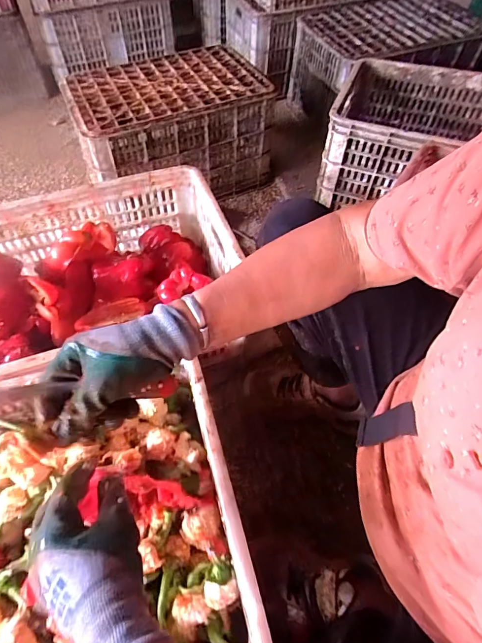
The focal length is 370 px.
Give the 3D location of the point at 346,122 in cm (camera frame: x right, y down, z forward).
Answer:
(23.2, -44.4, 81.2)

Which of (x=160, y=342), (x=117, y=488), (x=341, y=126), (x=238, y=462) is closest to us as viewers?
(x=160, y=342)

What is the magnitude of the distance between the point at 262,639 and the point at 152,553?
14.2 centimetres

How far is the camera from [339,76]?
1070 mm

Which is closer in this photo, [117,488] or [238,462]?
[117,488]

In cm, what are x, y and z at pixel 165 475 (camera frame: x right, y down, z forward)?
(-10.2, 20.1, 51.2)

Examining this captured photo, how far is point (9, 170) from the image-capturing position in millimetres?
1201

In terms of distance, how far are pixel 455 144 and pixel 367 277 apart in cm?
57.6

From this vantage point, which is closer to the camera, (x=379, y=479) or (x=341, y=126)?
(x=379, y=479)

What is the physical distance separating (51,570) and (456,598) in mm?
294

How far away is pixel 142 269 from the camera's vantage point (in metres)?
0.70

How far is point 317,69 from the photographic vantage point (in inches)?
45.14

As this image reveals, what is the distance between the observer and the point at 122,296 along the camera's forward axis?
0.71 m

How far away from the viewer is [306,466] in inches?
30.35

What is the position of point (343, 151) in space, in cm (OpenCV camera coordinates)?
(24.2, -40.7, 87.5)

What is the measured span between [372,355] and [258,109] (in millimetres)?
783

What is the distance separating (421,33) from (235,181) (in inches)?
27.86

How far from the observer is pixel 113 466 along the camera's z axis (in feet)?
1.57

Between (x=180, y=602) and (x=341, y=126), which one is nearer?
(x=180, y=602)

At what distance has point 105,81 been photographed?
95.8 cm

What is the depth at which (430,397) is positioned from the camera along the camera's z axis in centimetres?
29.8

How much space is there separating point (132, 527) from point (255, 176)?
3.385 ft

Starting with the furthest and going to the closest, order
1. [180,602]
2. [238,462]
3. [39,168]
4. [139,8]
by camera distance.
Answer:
[139,8], [39,168], [238,462], [180,602]
